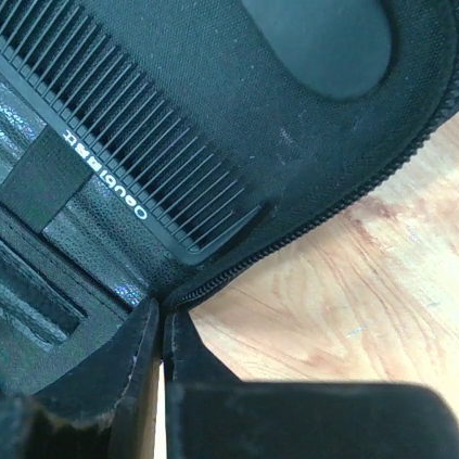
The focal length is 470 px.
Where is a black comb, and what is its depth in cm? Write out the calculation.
Position in the image: (76, 76)
Edge pixels: (69, 144), (144, 73)
Apparent size = √((144 - 69)² + (144 - 73)²) = 103 px
Real size ≈ 2.8 cm
Distance from the camera = focal length × real size / apparent size = 470 × 2.8 / 103 = 12.8 cm
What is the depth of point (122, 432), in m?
0.06
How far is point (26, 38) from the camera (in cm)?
11.7
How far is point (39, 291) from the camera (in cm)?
15.3
